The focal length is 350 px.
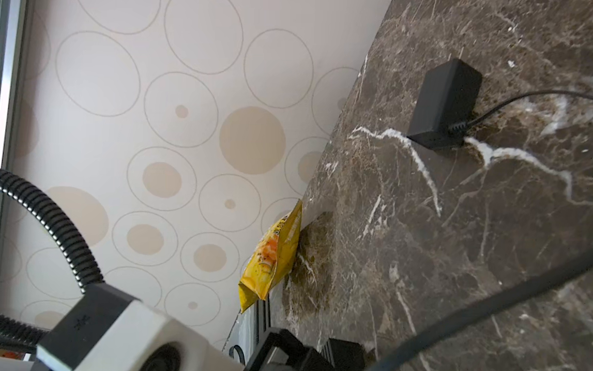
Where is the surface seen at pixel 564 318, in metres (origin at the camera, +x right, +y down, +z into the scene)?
(0.111, 0.051, 0.130)

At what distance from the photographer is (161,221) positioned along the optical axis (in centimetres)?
61.3

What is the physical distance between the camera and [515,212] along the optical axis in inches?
6.70

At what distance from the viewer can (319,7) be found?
52.0 centimetres

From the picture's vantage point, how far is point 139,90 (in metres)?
0.539

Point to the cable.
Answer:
(504,298)

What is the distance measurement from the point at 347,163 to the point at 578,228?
0.955 ft

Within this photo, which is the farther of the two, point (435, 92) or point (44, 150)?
point (44, 150)

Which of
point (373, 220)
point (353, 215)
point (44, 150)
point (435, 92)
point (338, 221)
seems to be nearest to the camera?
point (435, 92)

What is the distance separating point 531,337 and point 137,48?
21.63 inches

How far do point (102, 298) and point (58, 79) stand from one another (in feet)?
1.640

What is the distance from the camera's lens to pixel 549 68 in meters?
0.183

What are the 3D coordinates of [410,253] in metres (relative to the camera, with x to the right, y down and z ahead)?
(0.083, 0.047, 0.242)

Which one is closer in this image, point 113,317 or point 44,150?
point 113,317

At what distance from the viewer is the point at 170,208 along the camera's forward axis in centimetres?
60.7

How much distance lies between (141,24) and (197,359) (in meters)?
0.482

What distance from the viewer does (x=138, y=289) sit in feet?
2.153

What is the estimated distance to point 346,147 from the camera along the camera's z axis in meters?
0.440
